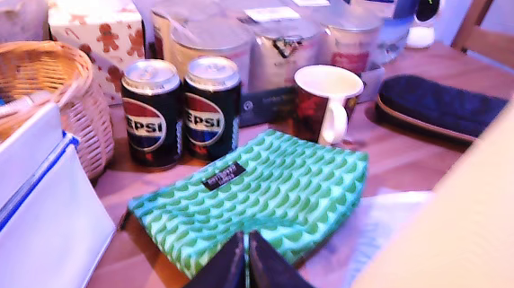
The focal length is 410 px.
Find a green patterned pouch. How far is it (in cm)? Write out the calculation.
Location: (253, 196)
Endpoints: (166, 255), (366, 153)
Span in the image = √((366 - 166)² + (255 - 153)²) = 225 px
Physical span ≈ 22.4 cm
Distance from the camera = focal length × physical span / span in the image = 410 × 22.4 / 225 = 40.8 cm
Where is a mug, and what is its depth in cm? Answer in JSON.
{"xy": [325, 100], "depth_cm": 47.9}
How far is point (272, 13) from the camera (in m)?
0.573
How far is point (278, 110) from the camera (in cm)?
56.3
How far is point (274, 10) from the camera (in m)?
0.587
